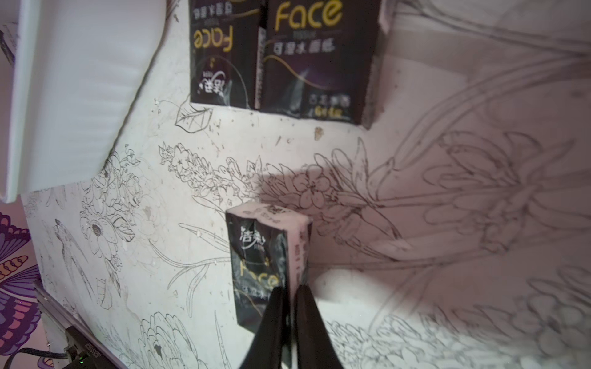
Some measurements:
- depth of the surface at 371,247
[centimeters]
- I'd say 10.2cm.
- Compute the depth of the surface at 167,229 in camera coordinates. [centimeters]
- It's about 18.4cm away.
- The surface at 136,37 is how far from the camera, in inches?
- The surface at 136,37 sits about 5.0in away.
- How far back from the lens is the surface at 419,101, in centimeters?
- Depth: 8.3cm.
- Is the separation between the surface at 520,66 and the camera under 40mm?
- No
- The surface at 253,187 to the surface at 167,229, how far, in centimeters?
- Close to 10.7cm.
